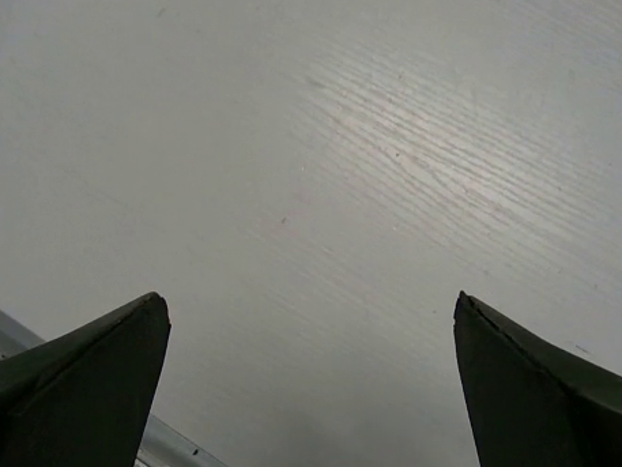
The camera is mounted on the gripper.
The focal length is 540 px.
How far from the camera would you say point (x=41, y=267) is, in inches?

12.7

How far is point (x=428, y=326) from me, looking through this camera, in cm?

28.1

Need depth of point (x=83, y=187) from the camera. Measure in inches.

12.7

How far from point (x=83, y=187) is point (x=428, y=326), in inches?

8.5

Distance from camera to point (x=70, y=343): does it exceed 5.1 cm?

Yes

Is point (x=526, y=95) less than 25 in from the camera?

Yes

